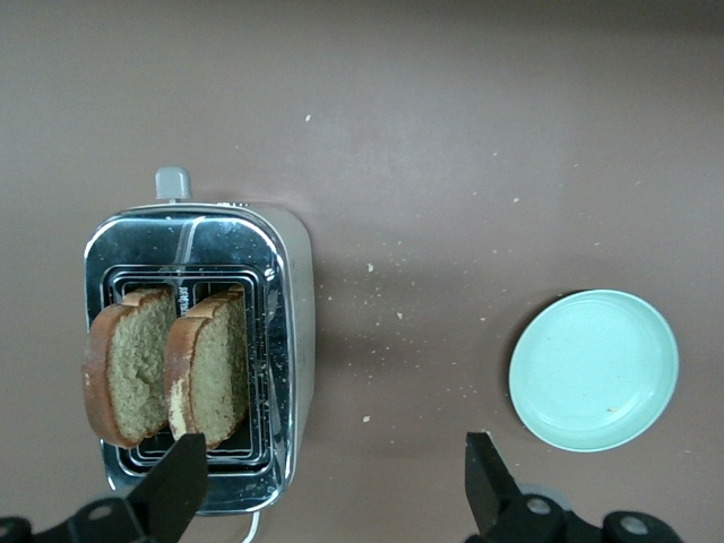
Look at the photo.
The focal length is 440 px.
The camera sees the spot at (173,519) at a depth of 124 millimetres.
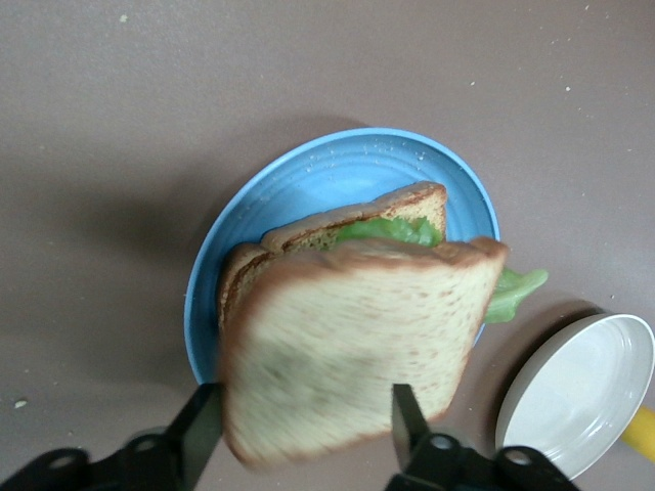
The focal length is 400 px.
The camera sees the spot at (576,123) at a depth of 287 millimetres.
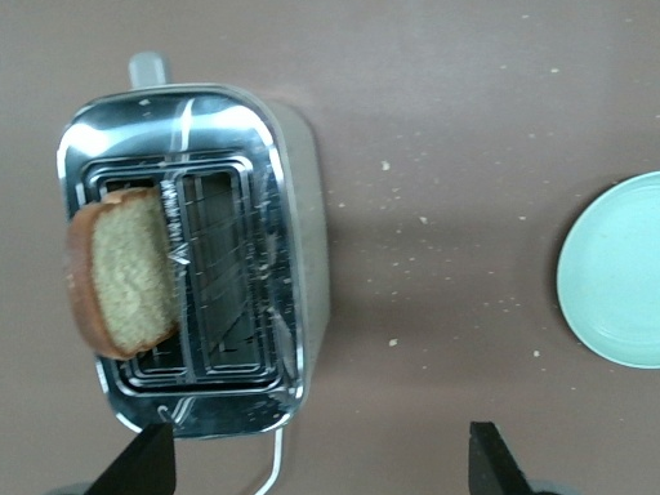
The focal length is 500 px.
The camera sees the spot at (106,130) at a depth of 323 millimetres.
